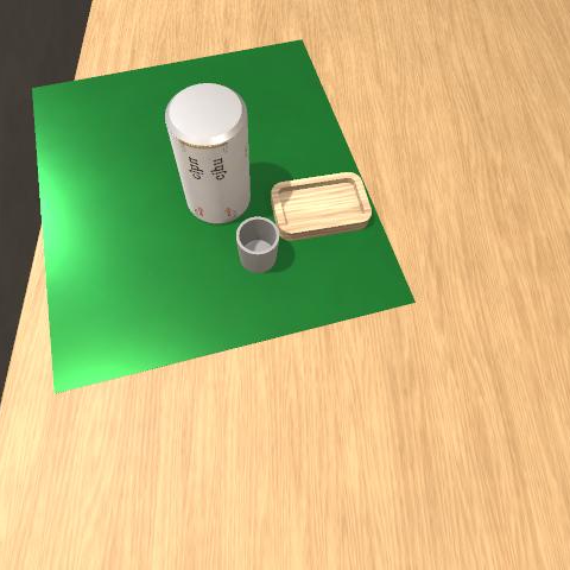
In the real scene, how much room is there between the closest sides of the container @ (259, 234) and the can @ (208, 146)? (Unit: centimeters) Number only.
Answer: 2.7
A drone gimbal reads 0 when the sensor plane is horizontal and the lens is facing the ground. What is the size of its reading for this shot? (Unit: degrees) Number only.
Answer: 24
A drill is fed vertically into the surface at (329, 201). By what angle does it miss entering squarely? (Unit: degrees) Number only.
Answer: 0
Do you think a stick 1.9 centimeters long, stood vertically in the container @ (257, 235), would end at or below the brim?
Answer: Yep.
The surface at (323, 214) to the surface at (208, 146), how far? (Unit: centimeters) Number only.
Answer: 15.2
